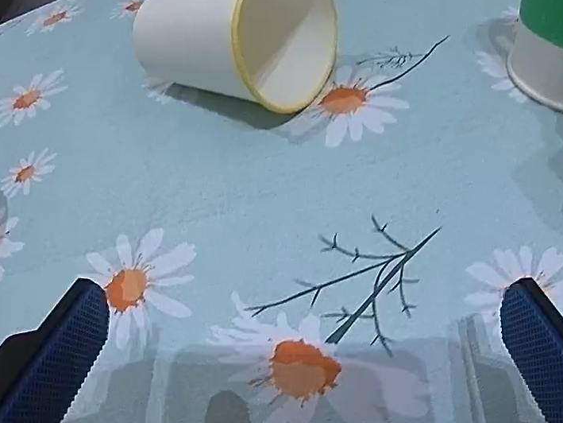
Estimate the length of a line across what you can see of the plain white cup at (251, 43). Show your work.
Real span ≈ 10.4 cm
Edge pixels: (150, 75), (336, 18)
Span in pixels = √((336 - 150)² + (75 - 18)²) = 195 px
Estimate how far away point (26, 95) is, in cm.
31.1
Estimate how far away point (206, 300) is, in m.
0.164
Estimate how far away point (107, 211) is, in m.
0.207
